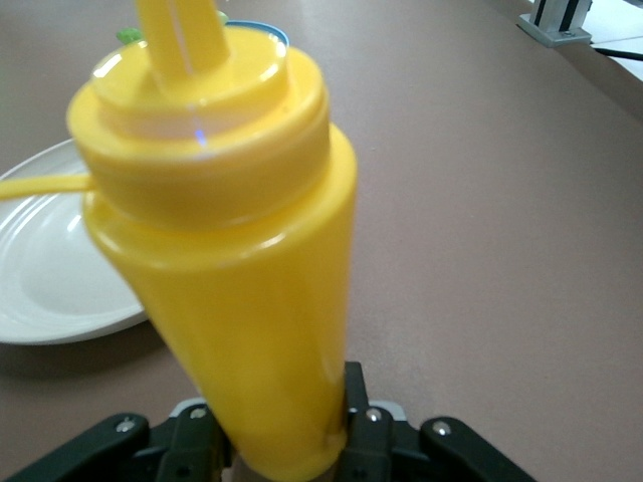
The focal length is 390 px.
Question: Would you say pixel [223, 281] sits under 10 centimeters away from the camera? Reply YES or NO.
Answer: YES.

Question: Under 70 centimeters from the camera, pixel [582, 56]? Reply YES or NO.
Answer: YES.

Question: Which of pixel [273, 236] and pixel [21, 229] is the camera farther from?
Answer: Pixel [21, 229].

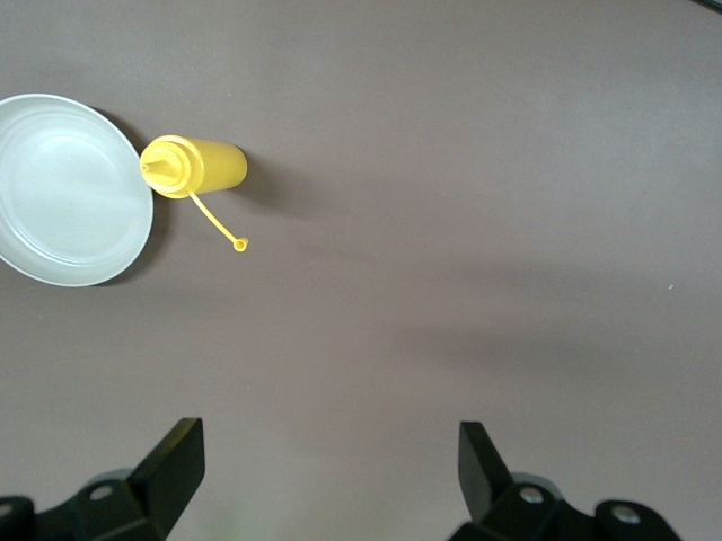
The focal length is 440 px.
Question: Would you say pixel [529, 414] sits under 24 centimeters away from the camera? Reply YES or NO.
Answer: NO.

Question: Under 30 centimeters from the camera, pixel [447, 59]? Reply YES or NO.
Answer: NO.

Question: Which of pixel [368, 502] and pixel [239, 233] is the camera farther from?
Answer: Pixel [368, 502].

